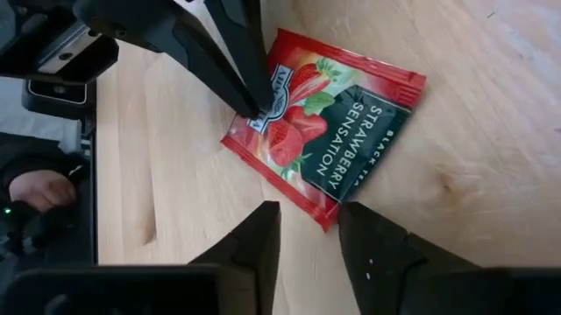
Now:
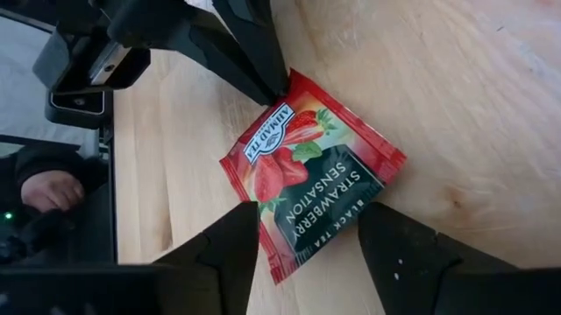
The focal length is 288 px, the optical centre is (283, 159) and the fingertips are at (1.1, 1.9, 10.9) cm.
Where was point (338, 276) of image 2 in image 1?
[326, 262]
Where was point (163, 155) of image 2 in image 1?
[148, 145]
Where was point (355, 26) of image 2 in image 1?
[348, 12]
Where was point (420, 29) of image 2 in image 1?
[412, 15]
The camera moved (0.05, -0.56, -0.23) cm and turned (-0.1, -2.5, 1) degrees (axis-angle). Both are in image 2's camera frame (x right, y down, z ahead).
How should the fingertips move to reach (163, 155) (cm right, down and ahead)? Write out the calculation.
Match in image 1: (148, 145)
Lens distortion: small
Corrected for the turn = (148, 145) rotated by (0.1, 2.5, -1) degrees = (163, 147)
Parallax in y = 147 - 155 = -8 px, too small to triangulate
Depth by eye ≈ 19.8 cm
Right of the camera = (x - centre x) * depth / focal length = (163 - 283) * 19.8 / 288 = -8.2 cm
Down from the camera = (y - centre y) * depth / focal length = (155 - 159) * 19.8 / 288 = -0.3 cm
From the fingertips = (right, down, depth) - fingertips = (-8.2, -0.3, 19.8) - (1.1, 1.9, 10.9) = (-9.3, -2.2, 8.9) cm
If I closed now, would that point be between the fingertips? no
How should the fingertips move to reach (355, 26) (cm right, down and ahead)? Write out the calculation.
Match in image 1: (348, 12)
Lens distortion: small
Corrected for the turn = (348, 12) rotated by (0.1, 2.5, -1) degrees = (359, 9)
Parallax in y = 9 - 26 = -17 px
Pixels from centre = 9 - 159 = -150 px
Depth = (focal length * move down - pixels from centre * move ahead) / parallax = (288 * (-0.56) - (-150) * (-0.23)) / (-17) = (-161.28 - 34.5) / (-17) = -195.78 / (-17) = 11.5 cm
Right of the camera = (x - centre x) * depth / focal length = (355 - 283) * 11.5 / 288 = 2.9 cm
Down from the camera = (y - centre y) * depth / focal length = (26 - 159) * 11.5 / 288 = -5.3 cm
From the fingertips = (right, down, depth) - fingertips = (2.9, -5.3, 11.5) - (1.1, 1.9, 10.9) = (1.8, -7.2, 0.6) cm
If I closed now, would that point be between the fingertips? no
